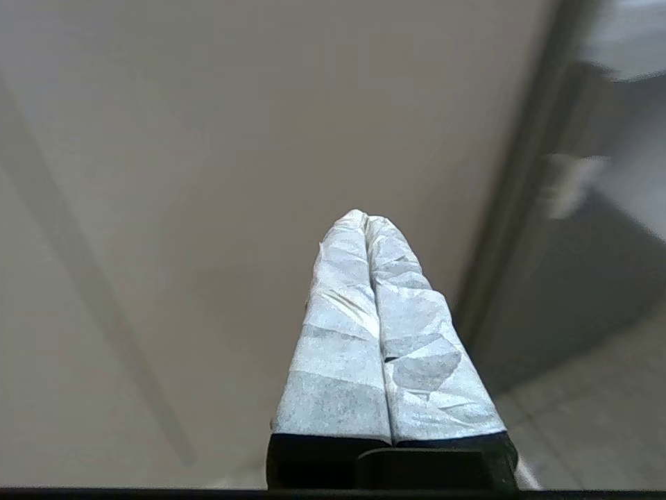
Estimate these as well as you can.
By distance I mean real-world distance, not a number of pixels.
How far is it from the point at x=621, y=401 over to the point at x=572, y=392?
9.8 centimeters.
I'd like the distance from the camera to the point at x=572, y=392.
95.6 centimeters.
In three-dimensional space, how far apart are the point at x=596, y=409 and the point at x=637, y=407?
8.8 centimeters.
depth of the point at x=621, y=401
94.4 centimeters.
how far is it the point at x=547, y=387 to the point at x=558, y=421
7.2 centimeters.
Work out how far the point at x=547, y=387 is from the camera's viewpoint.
96.2 centimeters.
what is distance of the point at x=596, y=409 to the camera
93.1 centimeters.
